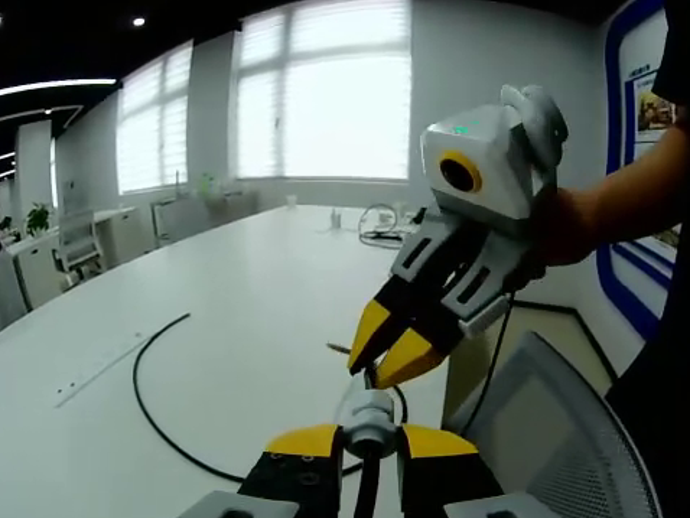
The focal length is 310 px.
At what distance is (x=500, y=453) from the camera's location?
0.250 metres

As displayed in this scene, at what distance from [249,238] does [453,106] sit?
72.08 inches

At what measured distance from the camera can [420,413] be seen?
14.63 inches

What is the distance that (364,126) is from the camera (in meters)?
2.467

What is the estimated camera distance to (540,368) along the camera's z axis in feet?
0.824

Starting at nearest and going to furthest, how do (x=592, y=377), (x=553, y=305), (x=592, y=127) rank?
1. (x=592, y=377)
2. (x=592, y=127)
3. (x=553, y=305)

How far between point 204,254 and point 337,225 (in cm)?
66.5

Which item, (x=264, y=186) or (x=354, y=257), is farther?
(x=264, y=186)

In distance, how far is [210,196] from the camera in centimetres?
275.6

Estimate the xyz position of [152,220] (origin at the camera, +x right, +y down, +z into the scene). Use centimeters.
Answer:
(-233.2, -52.2, 315.3)

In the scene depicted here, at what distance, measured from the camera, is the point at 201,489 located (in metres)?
0.244

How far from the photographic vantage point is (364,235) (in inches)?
52.63

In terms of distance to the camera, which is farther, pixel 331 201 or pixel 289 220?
pixel 331 201

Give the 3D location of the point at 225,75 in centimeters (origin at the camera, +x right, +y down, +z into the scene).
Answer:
(-133.4, -204.0, 275.1)

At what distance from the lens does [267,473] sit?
6.8 centimetres

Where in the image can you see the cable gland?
(368, 422)

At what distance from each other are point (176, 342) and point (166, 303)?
21.5 cm

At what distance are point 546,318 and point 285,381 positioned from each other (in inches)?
97.99
